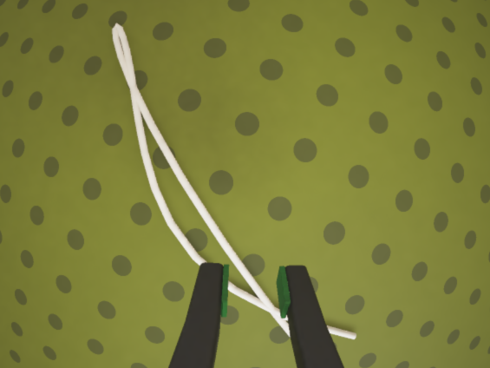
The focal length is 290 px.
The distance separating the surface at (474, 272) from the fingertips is 162 millimetres.
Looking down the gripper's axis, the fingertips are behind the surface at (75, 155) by 58 millimetres.
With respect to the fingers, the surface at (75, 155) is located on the left.
